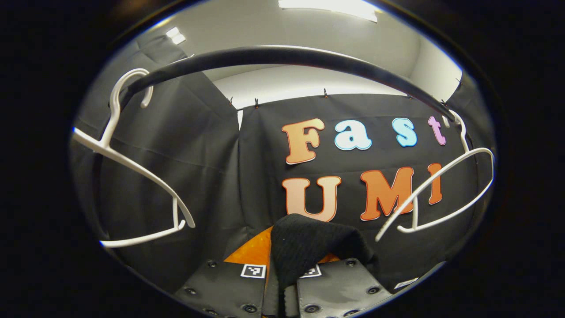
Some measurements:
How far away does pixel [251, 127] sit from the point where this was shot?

The distance between the lens and pixel [251, 127] is 39.1 inches.

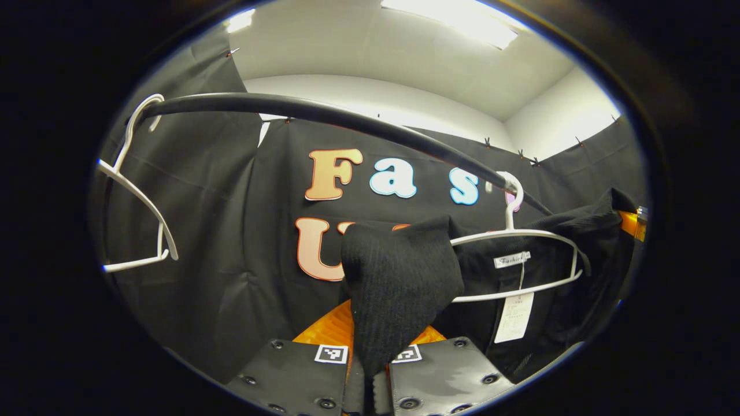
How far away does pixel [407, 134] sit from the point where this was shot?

The distance between the lens and pixel [407, 134] is 5.5 inches.

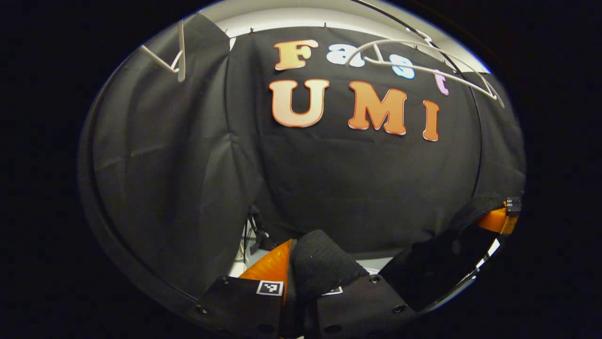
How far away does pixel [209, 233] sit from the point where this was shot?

The distance between the lens and pixel [209, 233] is 25.4 inches.

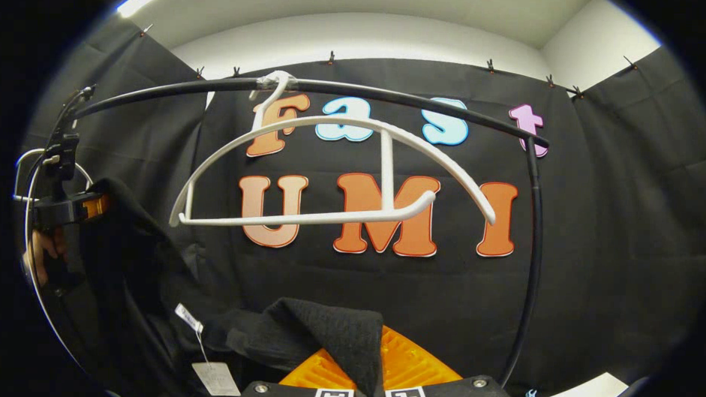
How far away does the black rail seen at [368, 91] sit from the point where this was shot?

The distance between the lens and the black rail seen at [368, 91] is 10.4 inches.

